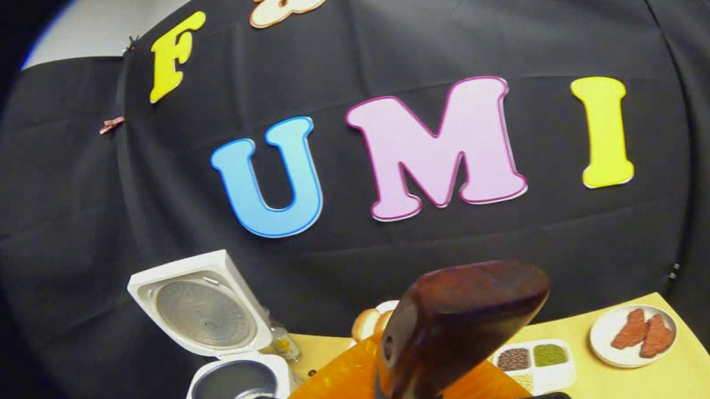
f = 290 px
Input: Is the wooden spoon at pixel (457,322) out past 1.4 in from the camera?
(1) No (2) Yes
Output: (2) Yes
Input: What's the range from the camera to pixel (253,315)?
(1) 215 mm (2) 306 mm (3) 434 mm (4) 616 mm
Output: (3) 434 mm
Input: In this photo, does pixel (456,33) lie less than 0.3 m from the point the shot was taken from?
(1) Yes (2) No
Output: (2) No
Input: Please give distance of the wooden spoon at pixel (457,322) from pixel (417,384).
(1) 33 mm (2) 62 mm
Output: (1) 33 mm
